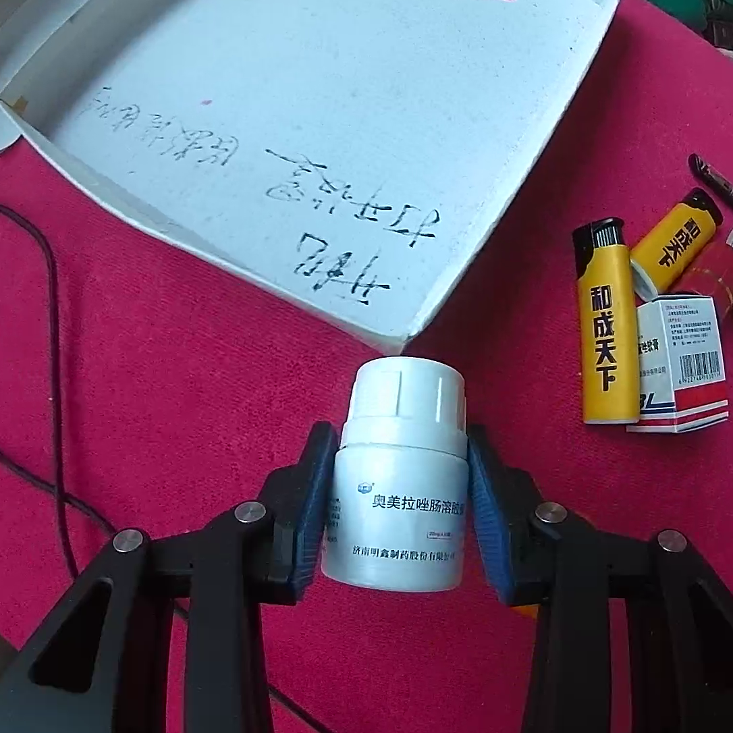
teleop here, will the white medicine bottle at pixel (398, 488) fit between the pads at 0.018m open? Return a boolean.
false
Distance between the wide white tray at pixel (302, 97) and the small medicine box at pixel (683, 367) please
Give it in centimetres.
19.3cm
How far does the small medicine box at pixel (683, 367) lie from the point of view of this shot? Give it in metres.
0.124m
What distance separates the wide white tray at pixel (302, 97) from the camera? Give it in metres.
0.164m
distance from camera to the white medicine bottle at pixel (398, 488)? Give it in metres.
0.091m
